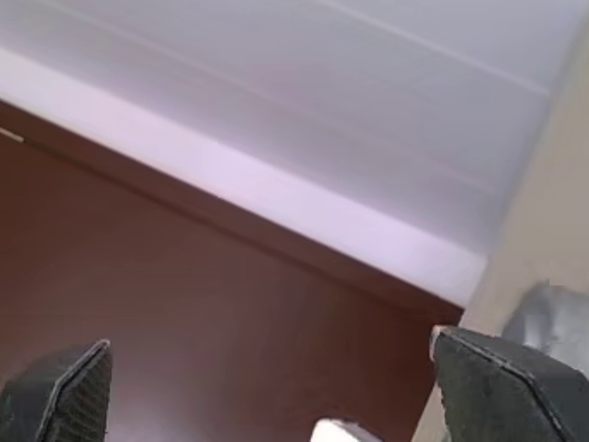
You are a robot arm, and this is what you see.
Question: Would you say the spot at (540, 405) sits under 6 inches away from the camera?
Answer: yes

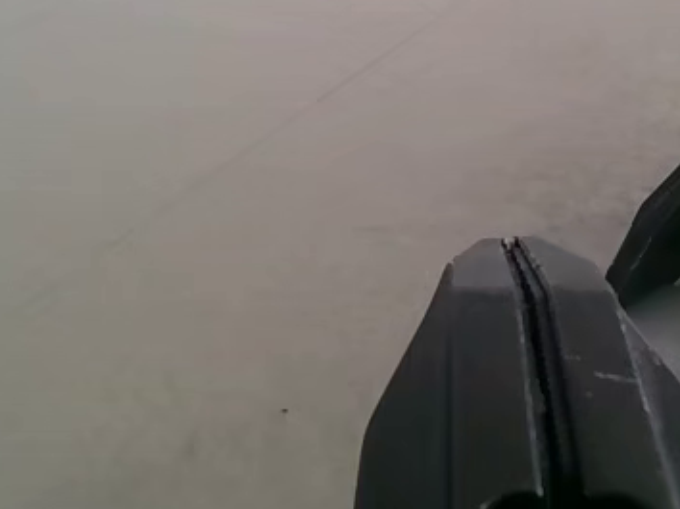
Question: Would you say the spot at (194, 191) sits under 7 inches away from the camera?
Answer: no

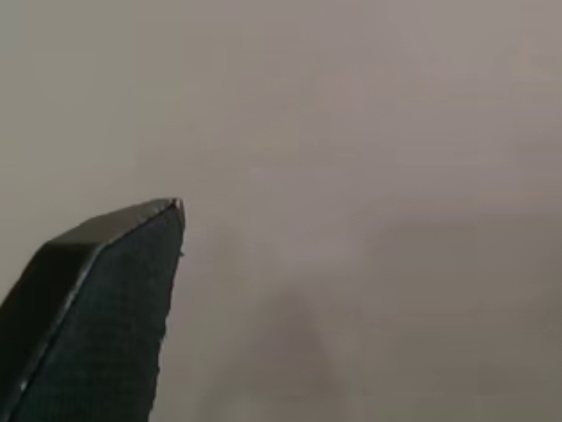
Question: Would you say the spot at (148, 381) sits under 6 inches away from the camera?
Answer: yes

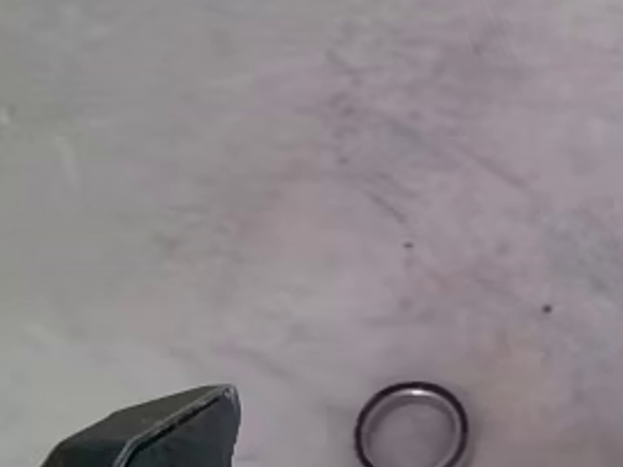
Question: Would you say the spot at (376, 424) sits under 10 inches away from the camera?
Answer: yes

